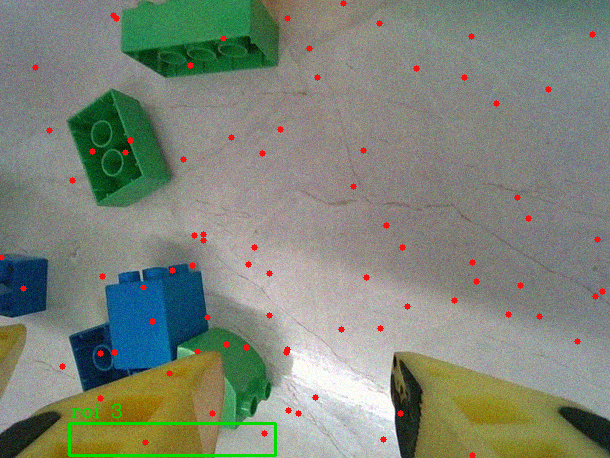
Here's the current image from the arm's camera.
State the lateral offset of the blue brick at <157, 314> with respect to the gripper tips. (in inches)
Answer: Left 2.5 in.
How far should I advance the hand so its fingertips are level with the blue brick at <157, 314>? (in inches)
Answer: 2.4 in.
